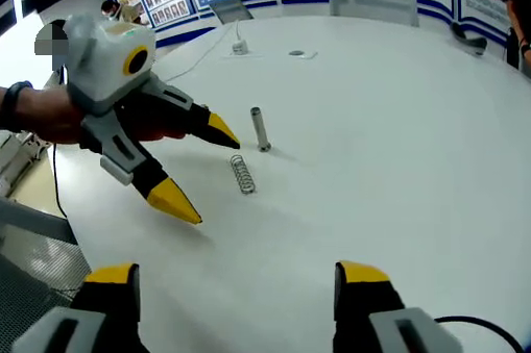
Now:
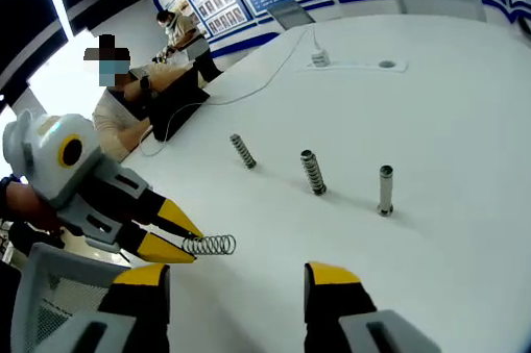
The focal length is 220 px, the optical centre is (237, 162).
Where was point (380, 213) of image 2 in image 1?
[262, 151]
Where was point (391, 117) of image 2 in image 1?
[285, 89]
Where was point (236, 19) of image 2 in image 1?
[179, 11]
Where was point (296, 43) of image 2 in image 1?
[223, 35]
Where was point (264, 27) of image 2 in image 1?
[205, 21]
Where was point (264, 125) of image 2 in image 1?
hidden
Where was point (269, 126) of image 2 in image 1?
hidden
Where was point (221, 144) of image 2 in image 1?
hidden
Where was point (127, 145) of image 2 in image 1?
hidden
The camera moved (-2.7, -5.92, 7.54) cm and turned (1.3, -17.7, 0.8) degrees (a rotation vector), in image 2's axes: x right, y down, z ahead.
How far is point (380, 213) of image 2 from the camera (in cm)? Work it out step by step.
Match in image 1: (262, 151)
Lens distortion: too large to triangulate
Estimated depth ≈ 17.6 cm
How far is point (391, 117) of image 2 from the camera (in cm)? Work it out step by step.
Match in image 1: (285, 89)
Lens distortion: too large to triangulate
Estimated depth ≈ 25.2 cm
